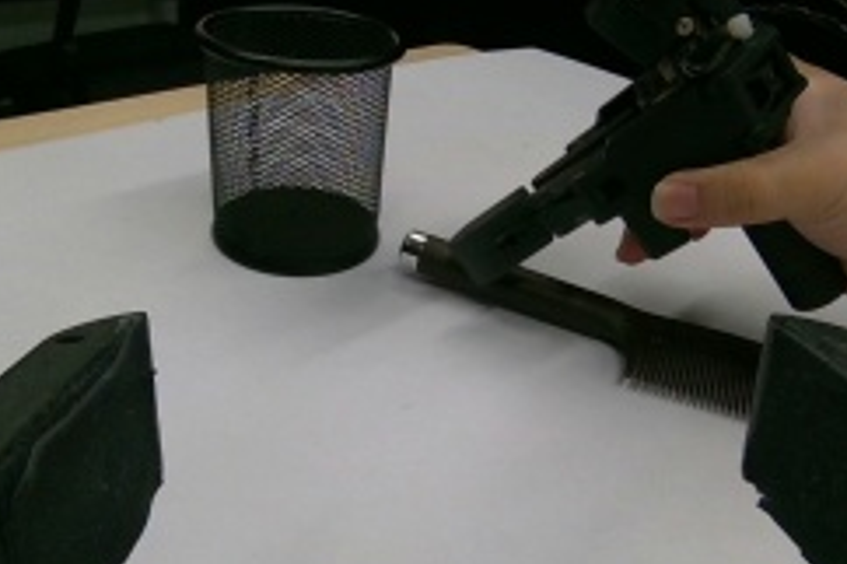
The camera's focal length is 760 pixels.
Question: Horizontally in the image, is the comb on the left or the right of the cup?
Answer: Right.

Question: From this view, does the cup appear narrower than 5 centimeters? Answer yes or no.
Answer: No.

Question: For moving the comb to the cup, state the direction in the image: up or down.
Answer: Up.

